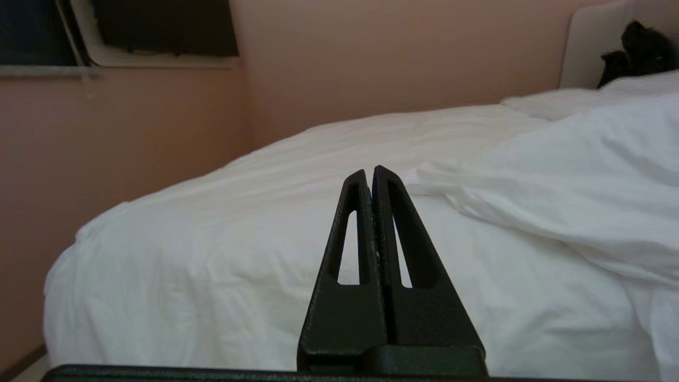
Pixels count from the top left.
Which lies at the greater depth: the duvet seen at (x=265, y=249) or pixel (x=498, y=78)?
Pixel (x=498, y=78).

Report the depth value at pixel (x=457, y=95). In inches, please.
Approximately 107.8 in.

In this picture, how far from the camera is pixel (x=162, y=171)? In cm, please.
Approximately 199.5 cm.

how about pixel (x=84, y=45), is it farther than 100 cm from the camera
Yep.

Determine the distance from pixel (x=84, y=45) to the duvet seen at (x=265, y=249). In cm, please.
Approximately 155.0 cm.

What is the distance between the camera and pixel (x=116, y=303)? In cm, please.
Approximately 63.4 cm.

